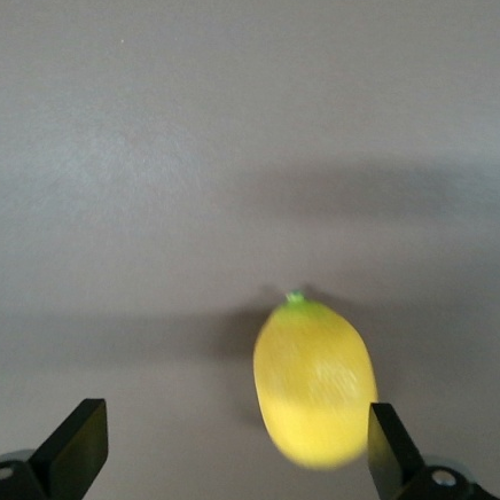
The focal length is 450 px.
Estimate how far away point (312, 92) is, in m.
0.244
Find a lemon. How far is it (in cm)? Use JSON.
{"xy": [312, 366], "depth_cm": 21.2}
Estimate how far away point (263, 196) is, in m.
0.253
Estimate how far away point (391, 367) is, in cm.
27.1
